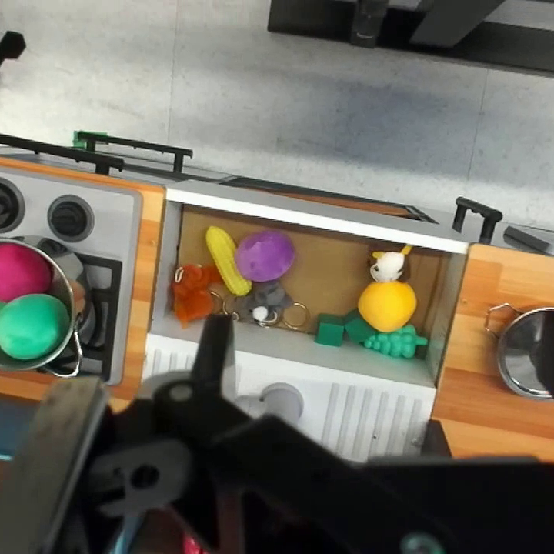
The purple plush toy seen at (x=265, y=248): how wide? Answer: 2.6 inches.
For my lab report, what is the width of the orange toy seen at (x=194, y=279)? Answer: 1.8 inches.
please estimate depth for the orange toy seen at (x=194, y=279) Answer: 25.9 inches.
